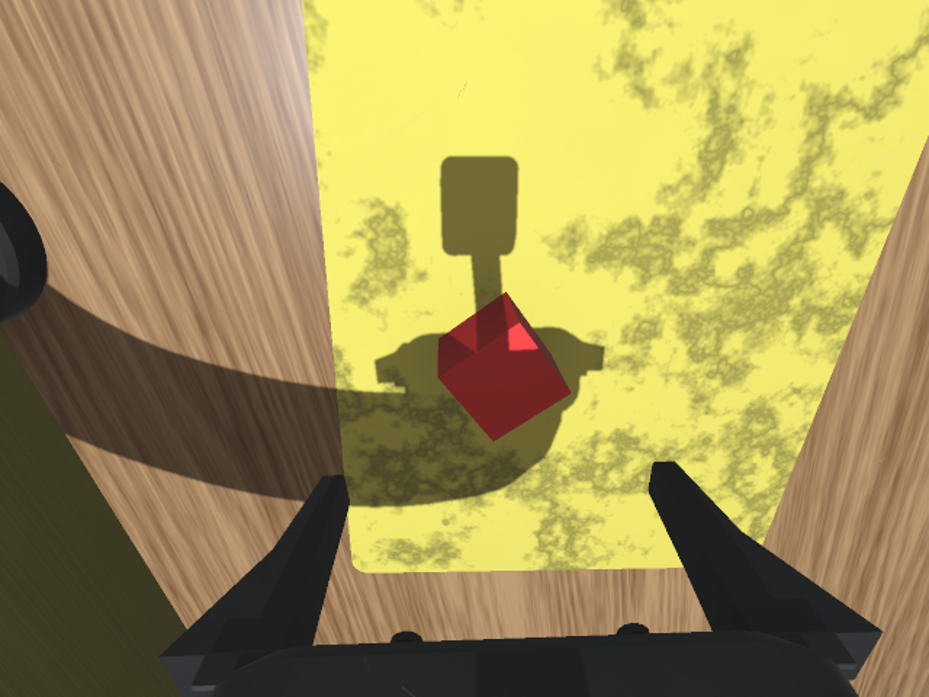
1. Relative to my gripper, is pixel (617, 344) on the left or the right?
right
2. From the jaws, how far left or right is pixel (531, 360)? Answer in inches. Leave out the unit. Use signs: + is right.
+0.9
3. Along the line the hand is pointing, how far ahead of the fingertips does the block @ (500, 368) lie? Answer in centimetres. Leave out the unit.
10.0
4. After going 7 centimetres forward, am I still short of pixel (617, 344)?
Yes.
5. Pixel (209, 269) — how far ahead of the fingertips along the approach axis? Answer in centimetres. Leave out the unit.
14.3
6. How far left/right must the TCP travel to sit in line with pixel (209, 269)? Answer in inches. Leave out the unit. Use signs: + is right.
-5.6
